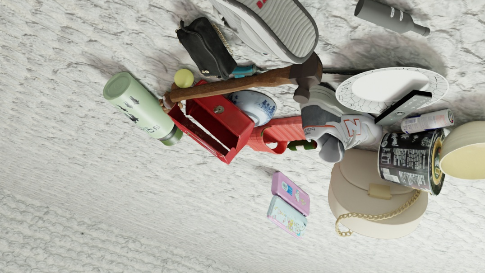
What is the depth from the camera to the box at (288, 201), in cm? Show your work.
Edges: (275, 172), (300, 237)
Real size parallel to the image plane ≈ 21.4 cm
Apparent size = √((300 − 275)² + (237 − 172)²) = 70 px
Focal length ≈ 410 px
Distance from the camera = focal length × real size ÷ apparent size = 410 × 21.4 ÷ 70 = 125.3 cm
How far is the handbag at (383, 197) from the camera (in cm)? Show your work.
Edges: (328, 194), (428, 194)
Real size parallel to the image plane ≈ 23.0 cm
Apparent size = 428 − 328 = 100 px
Distance from the camera = focal length × real size ÷ apparent size = 410 × 23.0 ÷ 100 = 94.3 cm
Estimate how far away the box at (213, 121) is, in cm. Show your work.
Edges: (174, 105), (234, 157)
Real size parallel to the image plane ≈ 17.3 cm
Apparent size = √((234 − 174)² + (157 − 105)²) = 79 px
Distance from the camera = focal length × real size ÷ apparent size = 410 × 17.3 ÷ 79 = 89.8 cm
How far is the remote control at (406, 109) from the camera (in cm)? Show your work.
Edges: (379, 125), (427, 91)
Real size parallel to the image plane ≈ 11.0 cm
Apparent size = √((427 − 379)² + (125 − 91)²) = 59 px
Distance from the camera = focal length × real size ÷ apparent size = 410 × 11.0 ÷ 59 = 76.4 cm
